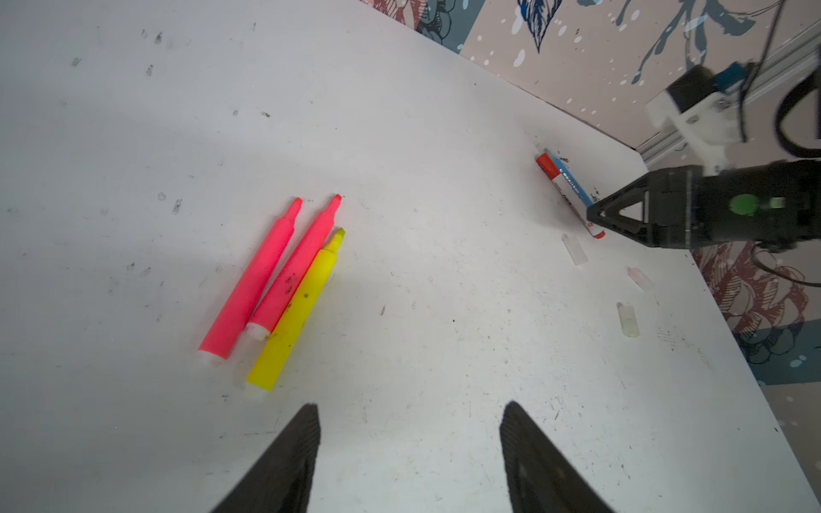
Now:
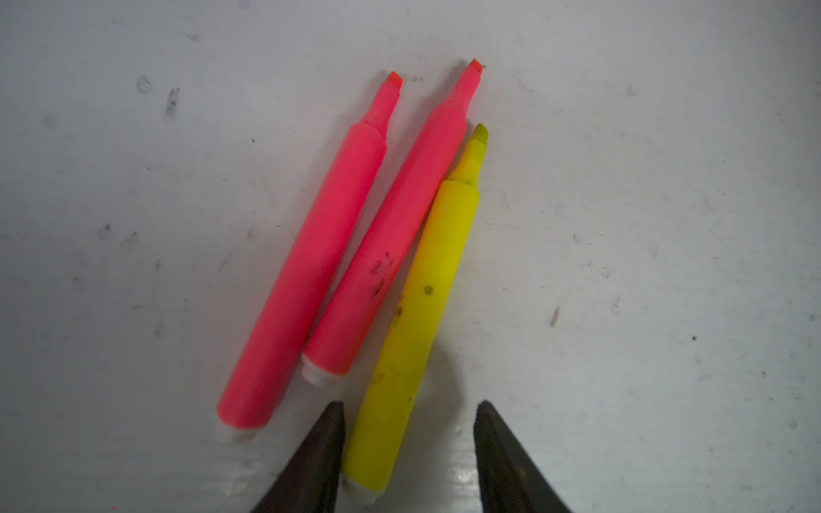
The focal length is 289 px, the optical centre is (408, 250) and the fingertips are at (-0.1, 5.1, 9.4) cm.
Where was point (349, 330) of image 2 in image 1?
[274, 309]
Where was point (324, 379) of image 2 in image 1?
[261, 332]
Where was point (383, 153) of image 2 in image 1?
[292, 232]
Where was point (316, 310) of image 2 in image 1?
[255, 303]
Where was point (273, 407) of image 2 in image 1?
[231, 350]
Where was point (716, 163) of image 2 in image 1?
[458, 242]
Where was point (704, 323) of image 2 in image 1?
[458, 313]
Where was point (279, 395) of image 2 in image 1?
[234, 344]
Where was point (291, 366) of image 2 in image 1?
[241, 329]
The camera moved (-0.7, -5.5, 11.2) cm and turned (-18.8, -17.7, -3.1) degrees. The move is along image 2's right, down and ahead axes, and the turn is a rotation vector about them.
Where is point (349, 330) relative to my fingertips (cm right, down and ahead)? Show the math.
Match in image 1: (274, 309)
Lens distortion: small
Without the rotation = (274, 309) rotated by (18.8, 17.7, 3.1) degrees = (373, 207)
Shift in y = 207 - 330 = -123 px
Pixels from centre = 207 - 250 = -43 px
Depth = (focal length * move down - pixels from centre * move ahead) / shift = (289 * (-5.5) - (-43) * 11.2) / (-123) = (-1589.5 - (-481.6)) / (-123) = -1107.9 / (-123) = 9.0 cm
Right of the camera: about -1.9 cm
Down from the camera: about 2.3 cm
Offset = (right, down, depth) - fingertips = (-1.9, 2.3, 9.0) - (-0.1, 5.1, 9.4) = (-1.8, -2.8, -0.4) cm
Is that point where the fingertips would close? no
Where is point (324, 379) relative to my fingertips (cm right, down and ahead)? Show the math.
Match in image 1: (261, 332)
Lens distortion: small
Without the rotation = (261, 332) rotated by (18.8, 17.7, 3.1) degrees = (363, 227)
Shift in y = 227 - 379 = -152 px
Pixels from centre = 227 - 250 = -23 px
Depth = (focal length * move down - pixels from centre * move ahead) / shift = (289 * (-5.5) - (-23) * 11.2) / (-152) = (-1589.5 - (-257.6)) / (-152) = -1331.9 / (-152) = 8.8 cm
Right of the camera: about -2.6 cm
Down from the camera: about 3.7 cm
Offset = (right, down, depth) - fingertips = (-2.6, 3.7, 8.8) - (-0.1, 5.1, 9.4) = (-2.5, -1.4, -0.6) cm
Is that point where the fingertips would close? maybe
